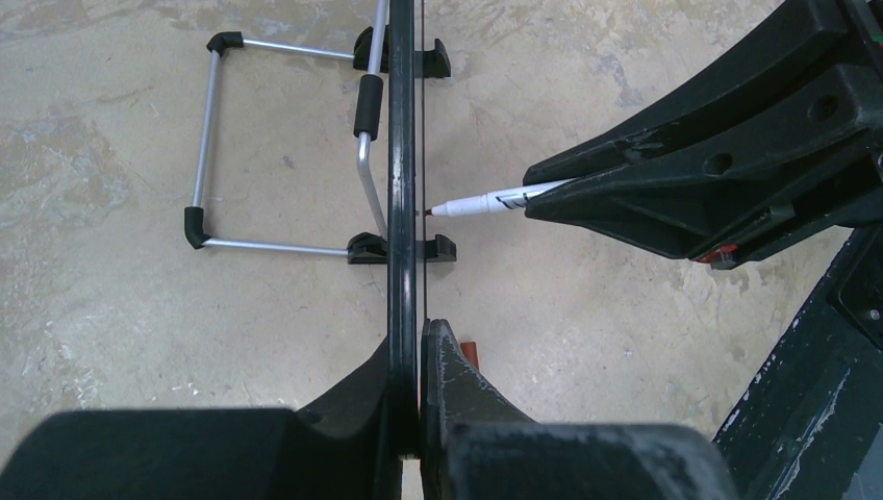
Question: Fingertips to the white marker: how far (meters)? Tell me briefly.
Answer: The fingertips are 0.087 m from the white marker.

